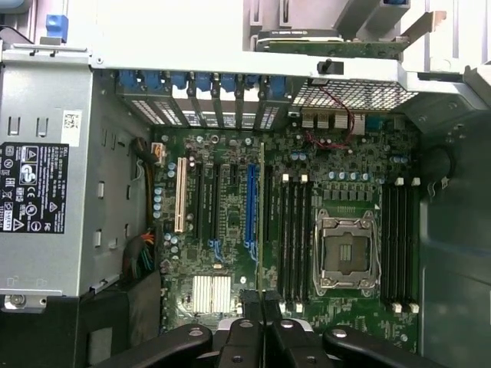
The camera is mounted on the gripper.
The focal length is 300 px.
Query: Give me the signed offset of the CPU socket from the camera along each of the axes x right, y down, z forward, in metres.
Result: (0.120, 0.083, 0.358)
